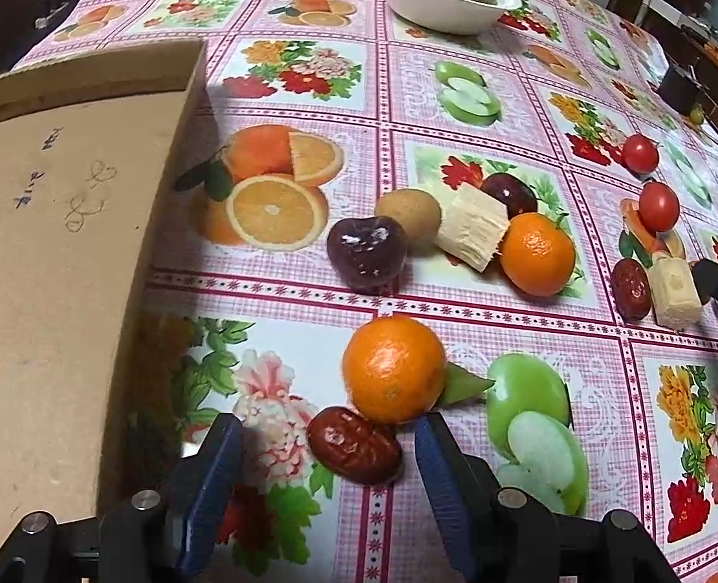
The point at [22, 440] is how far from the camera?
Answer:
I'd say 9.8cm.
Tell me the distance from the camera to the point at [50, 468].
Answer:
Roughly 9.6cm from the viewpoint.
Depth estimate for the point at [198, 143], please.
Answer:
About 19.3cm.
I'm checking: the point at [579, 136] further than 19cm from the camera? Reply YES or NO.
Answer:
YES
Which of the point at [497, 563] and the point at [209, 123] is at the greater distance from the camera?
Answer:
The point at [209, 123], I'd say.
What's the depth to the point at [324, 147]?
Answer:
The camera is 20.2cm from the point at [324, 147].
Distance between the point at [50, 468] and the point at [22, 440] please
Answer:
That's roughly 1.7cm.
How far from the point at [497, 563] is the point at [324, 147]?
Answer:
approx 19.6cm
